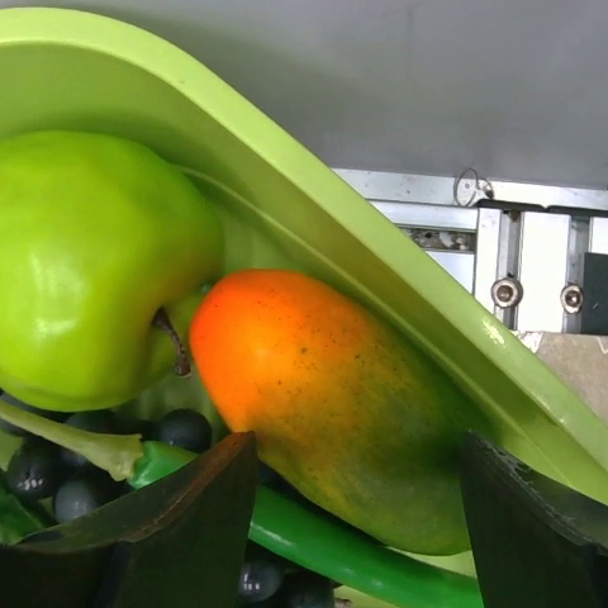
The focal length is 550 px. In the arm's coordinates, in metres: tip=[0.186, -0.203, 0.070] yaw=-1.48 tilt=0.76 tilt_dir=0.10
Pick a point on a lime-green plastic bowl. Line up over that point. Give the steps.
Lime-green plastic bowl: pixel (13, 70)
Where the gripper would land: (355, 446)
Offset right in the picture ≈ -0.083 m
Offset up in the picture ≈ 0.095 m
Picture right, in the arm's axes = (cos(yaw), sin(yaw)) = (cos(-1.48), sin(-1.48)) = (0.091, -0.996)
Picture up, in the arm's axes = (-sin(yaw), cos(yaw)) = (0.996, 0.091)
Move = offset right × picture right + offset up × picture up = -0.083 × (0.091, -0.996) + 0.095 × (0.996, 0.091) = (0.087, 0.091) m
New position = tip + move = (0.186, -0.203) + (0.087, 0.091) = (0.273, -0.112) m
Distance to move = √(0.087² + 0.091²) = 0.126 m
Lined up before the move (within 0.02 m)? 0.126 ≥ 0.02, so no
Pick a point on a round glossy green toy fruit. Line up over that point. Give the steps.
Round glossy green toy fruit: pixel (72, 241)
Where the gripper would land: (355, 446)
Offset right in the picture ≈ -0.068 m
Offset up in the picture ≈ 0.053 m
Picture right, in the arm's axes = (cos(yaw), sin(yaw)) = (cos(-1.48), sin(-1.48)) = (0.091, -0.996)
Picture up, in the arm's axes = (-sin(yaw), cos(yaw)) = (0.996, 0.091)
Move = offset right × picture right + offset up × picture up = -0.068 × (0.091, -0.996) + 0.053 × (0.996, 0.091) = (0.047, 0.073) m
New position = tip + move = (0.186, -0.203) + (0.047, 0.073) = (0.233, -0.130) m
Distance to move = √(0.047² + 0.073²) = 0.087 m
Lined up before the move (within 0.02 m)? 0.087 ≥ 0.02, so no
